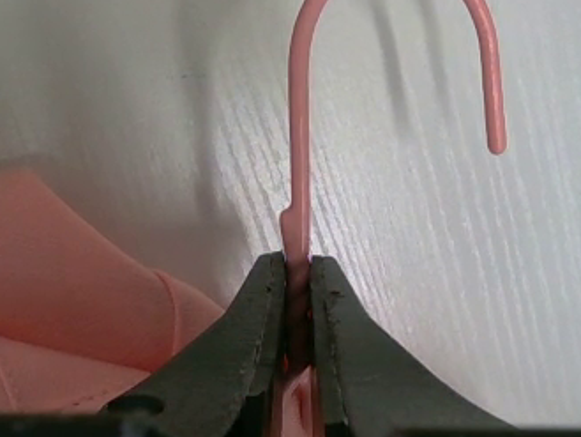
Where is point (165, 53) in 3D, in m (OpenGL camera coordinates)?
(-0.031, 0.041, -0.173)

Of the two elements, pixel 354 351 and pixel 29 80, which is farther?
pixel 29 80

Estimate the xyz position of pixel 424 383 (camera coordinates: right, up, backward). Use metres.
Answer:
(0.015, -0.018, -0.081)

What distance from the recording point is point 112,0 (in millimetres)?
168

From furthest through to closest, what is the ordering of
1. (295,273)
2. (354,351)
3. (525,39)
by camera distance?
(525,39) → (295,273) → (354,351)

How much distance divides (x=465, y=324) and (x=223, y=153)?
0.280ft

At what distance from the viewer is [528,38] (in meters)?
0.200

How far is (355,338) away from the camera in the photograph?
96mm

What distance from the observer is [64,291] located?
0.169m

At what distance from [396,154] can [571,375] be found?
9.2 cm

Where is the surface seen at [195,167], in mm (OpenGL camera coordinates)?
(-25, 14, -177)

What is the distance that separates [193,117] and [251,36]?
0.025 metres

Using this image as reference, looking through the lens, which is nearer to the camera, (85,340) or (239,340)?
(239,340)

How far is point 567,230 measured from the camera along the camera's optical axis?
21.0 centimetres

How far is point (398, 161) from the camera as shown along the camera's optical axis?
0.632 ft

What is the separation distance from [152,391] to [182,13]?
117 millimetres

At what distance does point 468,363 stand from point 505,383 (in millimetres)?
15

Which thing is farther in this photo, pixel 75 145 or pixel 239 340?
pixel 75 145

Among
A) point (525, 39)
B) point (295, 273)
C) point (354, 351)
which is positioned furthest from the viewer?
point (525, 39)

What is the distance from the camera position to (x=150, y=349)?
172 mm

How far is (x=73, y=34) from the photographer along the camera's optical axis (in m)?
0.167

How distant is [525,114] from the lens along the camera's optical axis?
0.202m
